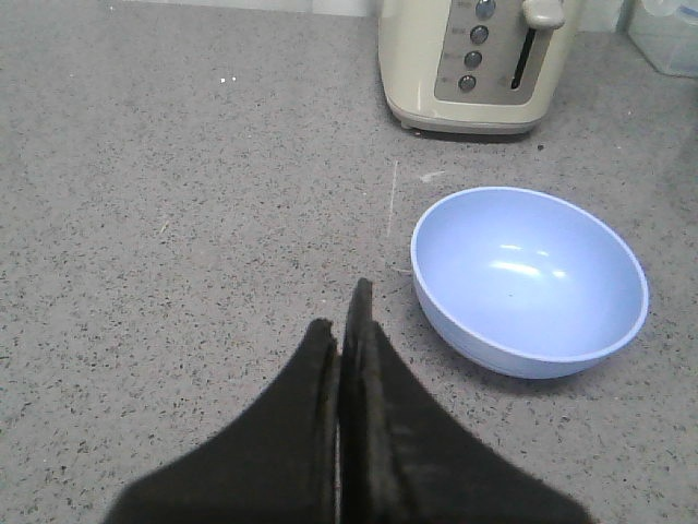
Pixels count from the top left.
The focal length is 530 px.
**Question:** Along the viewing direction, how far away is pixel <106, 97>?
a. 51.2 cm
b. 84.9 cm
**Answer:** a

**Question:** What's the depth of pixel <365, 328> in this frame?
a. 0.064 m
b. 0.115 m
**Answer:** b

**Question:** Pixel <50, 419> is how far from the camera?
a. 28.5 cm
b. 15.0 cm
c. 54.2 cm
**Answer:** a

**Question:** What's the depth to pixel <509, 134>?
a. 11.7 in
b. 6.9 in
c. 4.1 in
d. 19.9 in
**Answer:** d

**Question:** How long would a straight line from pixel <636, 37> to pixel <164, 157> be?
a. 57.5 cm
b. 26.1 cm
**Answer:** a

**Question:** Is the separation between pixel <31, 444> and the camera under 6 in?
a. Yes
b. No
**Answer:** b

